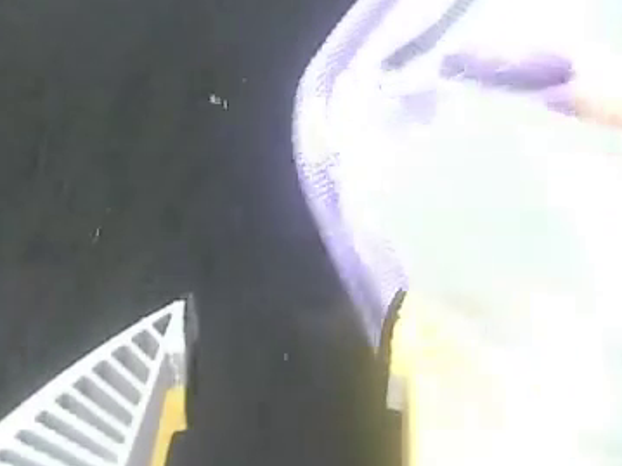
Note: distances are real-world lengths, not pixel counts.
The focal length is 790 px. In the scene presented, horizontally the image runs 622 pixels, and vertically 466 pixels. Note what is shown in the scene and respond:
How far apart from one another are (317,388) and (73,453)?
0.617 ft

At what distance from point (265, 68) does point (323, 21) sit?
0.028m

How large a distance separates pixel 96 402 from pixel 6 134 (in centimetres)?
17.6

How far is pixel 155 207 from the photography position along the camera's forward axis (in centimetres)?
26.9

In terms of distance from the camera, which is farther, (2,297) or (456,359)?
(2,297)

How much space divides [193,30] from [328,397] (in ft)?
0.454

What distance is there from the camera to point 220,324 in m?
0.273

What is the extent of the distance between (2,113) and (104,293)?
69 millimetres

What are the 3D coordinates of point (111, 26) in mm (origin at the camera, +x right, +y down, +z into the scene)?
(-69, -72, 268)

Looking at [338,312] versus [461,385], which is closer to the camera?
[461,385]

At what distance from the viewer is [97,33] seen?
267mm

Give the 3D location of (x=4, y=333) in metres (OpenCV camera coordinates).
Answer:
(-0.100, 0.033, 0.254)

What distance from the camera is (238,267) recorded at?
10.85 inches

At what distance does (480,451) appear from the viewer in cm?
9.5

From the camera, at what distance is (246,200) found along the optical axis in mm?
277

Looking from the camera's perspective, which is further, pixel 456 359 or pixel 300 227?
pixel 300 227

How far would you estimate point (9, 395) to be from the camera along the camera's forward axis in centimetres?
25.5

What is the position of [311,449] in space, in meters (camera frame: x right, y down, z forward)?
(0.000, 0.075, 0.278)

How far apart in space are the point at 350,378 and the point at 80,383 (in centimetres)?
18.1

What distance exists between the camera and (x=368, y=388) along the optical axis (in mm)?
283

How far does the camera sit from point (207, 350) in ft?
0.892
